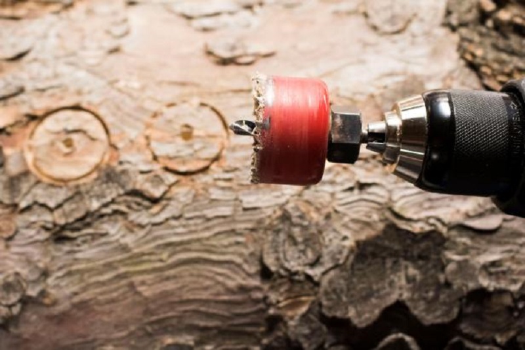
**Estimate the physical length of the hex nut on arbor at (344, 135) from the picture. Tell me briefly.**
I'd put the hex nut on arbor at (344, 135) at 0.9in.

**What's the camera's distance to the hex nut on arbor at (344, 135)? Tell me briefly.**
The hex nut on arbor at (344, 135) sits about 16.3in away.

